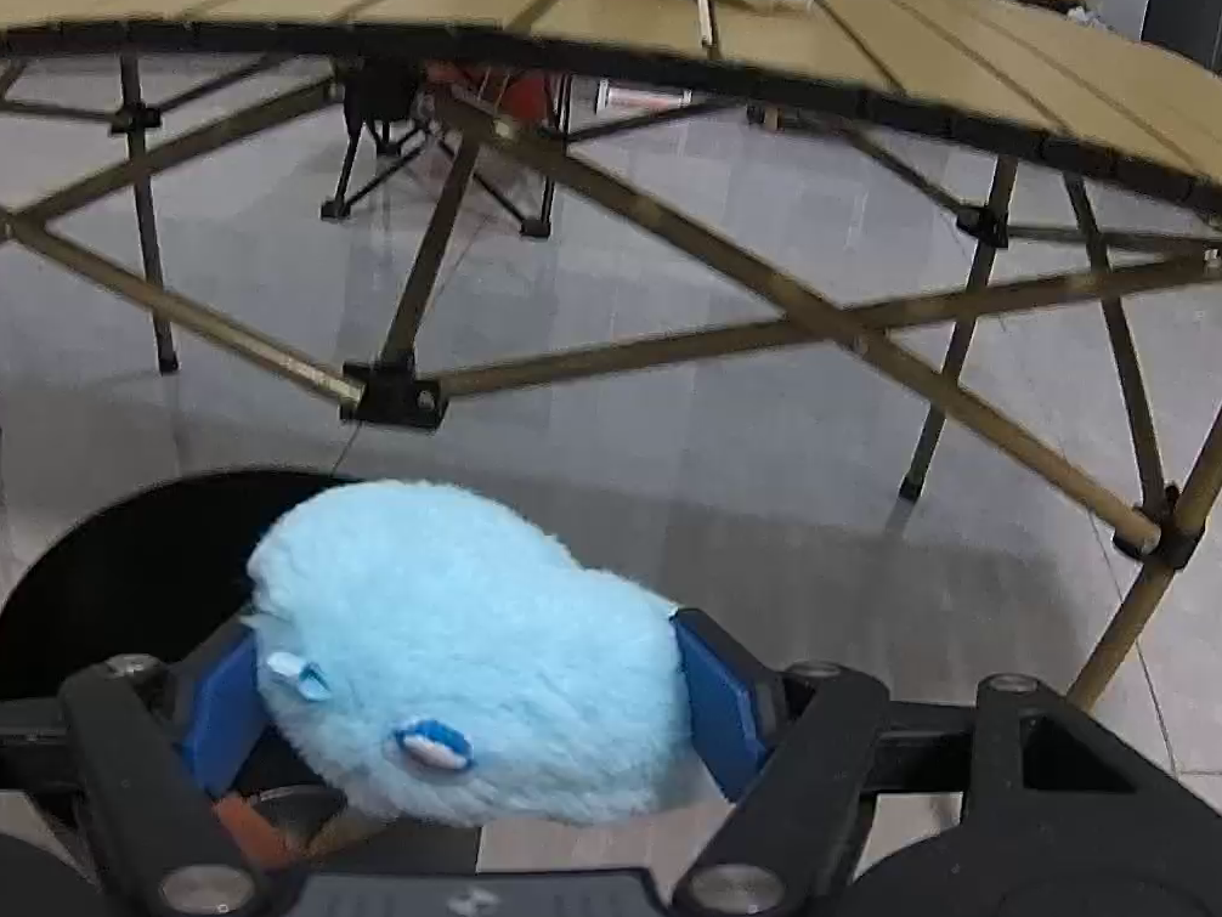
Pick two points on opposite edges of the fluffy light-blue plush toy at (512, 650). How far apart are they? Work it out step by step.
Physical span ≈ 5.9 cm
Edges: (257, 658), (676, 646)
Span in pixels = √((676 - 257)² + (658 - 646)²) = 419 px
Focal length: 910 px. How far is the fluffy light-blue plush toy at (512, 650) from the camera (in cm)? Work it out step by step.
Depth = focal length × physical span / span in pixels = 910 × 5.9 / 419 = 12.8 cm
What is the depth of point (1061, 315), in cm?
123.3
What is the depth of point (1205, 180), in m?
0.22
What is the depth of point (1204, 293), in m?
1.39
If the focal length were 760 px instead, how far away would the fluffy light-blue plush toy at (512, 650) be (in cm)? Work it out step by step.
Depth = focal length × physical span / span in pixels = 760 × 5.9 / 419 = 10.7 cm
